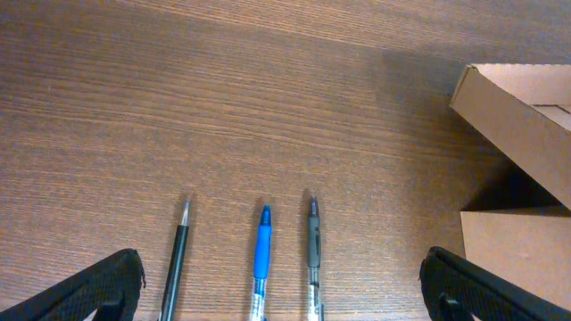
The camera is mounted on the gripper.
Ignoring left-right and up-down, how far ahead of the fingers along the gripper's pointing direction is the pen @ column 264, row 228?
[A] 6.1 centimetres
[B] 1.7 centimetres
[C] 11.4 centimetres
[D] 3.3 centimetres
=> C
Say whether the arm needs to shift left or right to align with the pen @ column 264, row 228.
[A] left
[B] right
=> A
